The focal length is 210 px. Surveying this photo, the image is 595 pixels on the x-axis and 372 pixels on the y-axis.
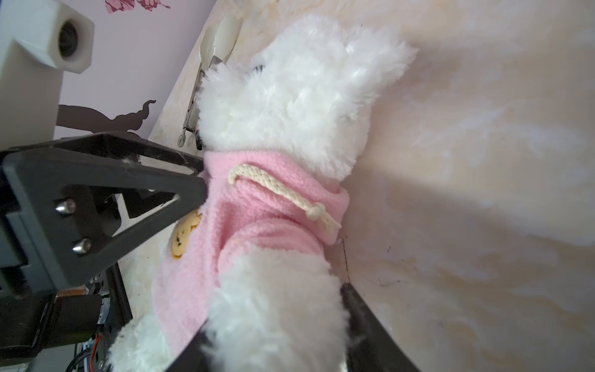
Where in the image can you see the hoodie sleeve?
[257, 219]

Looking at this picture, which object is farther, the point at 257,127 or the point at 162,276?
the point at 162,276

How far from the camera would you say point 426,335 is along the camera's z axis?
0.383 ft

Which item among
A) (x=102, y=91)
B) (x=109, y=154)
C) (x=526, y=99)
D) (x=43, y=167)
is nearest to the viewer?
(x=43, y=167)

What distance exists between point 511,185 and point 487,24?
0.113 meters

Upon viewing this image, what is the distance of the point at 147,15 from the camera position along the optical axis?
0.538m

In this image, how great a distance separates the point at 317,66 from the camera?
0.351 ft

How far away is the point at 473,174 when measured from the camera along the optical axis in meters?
0.126

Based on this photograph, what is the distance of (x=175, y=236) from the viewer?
0.143 meters

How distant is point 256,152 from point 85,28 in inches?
5.32

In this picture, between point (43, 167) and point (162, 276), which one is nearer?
point (43, 167)

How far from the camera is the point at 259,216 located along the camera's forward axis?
10.9 cm

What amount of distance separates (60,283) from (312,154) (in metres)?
0.140

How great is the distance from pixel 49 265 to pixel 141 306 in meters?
0.262

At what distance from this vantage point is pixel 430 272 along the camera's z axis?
124 mm

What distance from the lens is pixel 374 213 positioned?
0.503ft

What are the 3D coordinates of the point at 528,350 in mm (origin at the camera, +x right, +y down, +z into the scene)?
(109, 74, 96)

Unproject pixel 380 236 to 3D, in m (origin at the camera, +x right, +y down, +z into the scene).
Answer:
(0.064, 0.040, 0.146)
